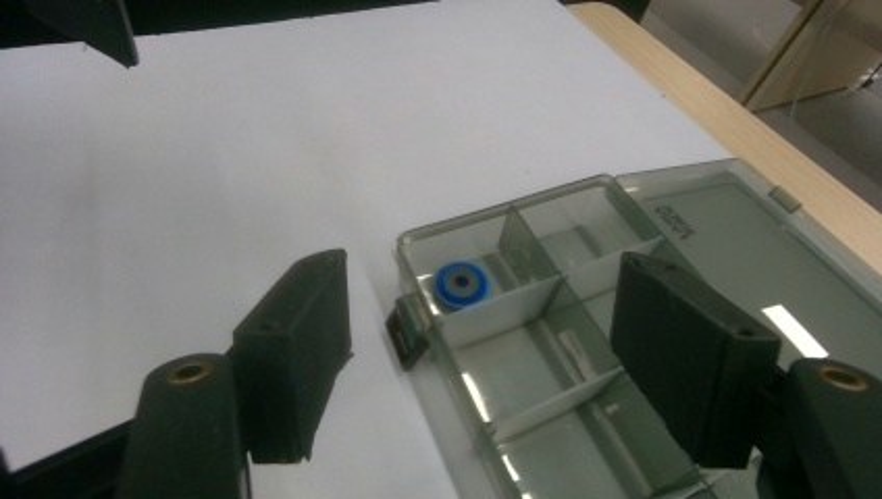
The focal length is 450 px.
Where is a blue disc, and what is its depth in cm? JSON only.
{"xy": [460, 277], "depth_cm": 24.7}
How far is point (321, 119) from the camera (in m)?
0.33
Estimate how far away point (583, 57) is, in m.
0.41
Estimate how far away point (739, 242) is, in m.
0.28
